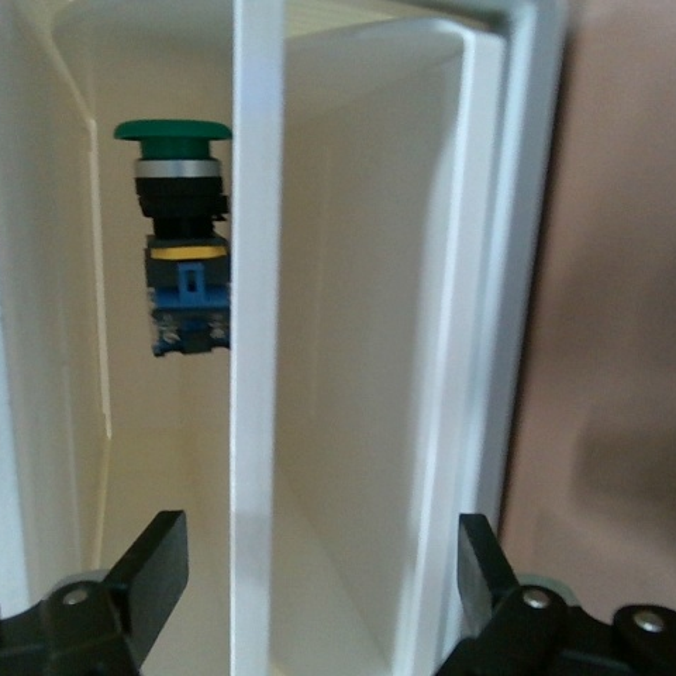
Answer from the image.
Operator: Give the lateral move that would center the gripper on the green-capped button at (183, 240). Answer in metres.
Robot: 0.040 metres to the left
